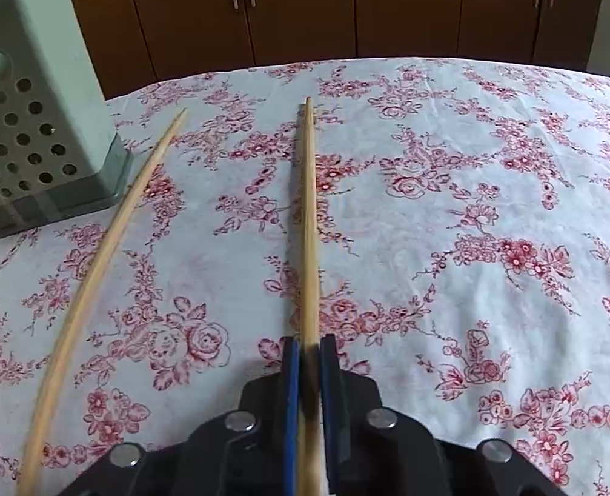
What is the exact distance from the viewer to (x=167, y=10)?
40.97 inches

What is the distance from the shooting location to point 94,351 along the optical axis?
5.43 inches

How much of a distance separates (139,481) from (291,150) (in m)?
0.191

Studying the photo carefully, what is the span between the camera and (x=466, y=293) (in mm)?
143

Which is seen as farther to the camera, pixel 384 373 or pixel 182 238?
pixel 182 238

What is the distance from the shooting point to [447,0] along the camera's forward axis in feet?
3.593

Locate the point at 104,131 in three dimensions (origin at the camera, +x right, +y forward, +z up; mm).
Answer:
(-121, 195, 71)

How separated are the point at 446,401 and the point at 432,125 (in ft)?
0.586

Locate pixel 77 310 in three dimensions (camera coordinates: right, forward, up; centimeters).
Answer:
(-10.6, 14.8, -2.8)

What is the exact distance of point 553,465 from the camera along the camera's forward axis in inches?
3.58

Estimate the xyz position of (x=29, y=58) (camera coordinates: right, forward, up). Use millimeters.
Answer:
(-129, 122, 90)

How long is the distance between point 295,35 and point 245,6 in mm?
212

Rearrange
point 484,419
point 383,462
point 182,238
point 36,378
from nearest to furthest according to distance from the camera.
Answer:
1. point 383,462
2. point 484,419
3. point 36,378
4. point 182,238

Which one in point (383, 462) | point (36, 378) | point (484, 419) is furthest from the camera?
point (36, 378)

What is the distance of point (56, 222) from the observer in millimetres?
197

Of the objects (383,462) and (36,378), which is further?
(36,378)

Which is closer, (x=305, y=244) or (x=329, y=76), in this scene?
(x=305, y=244)

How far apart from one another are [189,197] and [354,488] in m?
0.168

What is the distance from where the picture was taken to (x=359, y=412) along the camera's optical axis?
0.085m

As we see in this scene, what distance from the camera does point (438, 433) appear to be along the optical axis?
108mm

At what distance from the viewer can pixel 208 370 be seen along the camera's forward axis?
0.429 ft

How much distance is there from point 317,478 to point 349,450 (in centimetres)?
4.1

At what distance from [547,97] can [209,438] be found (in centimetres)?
34.9
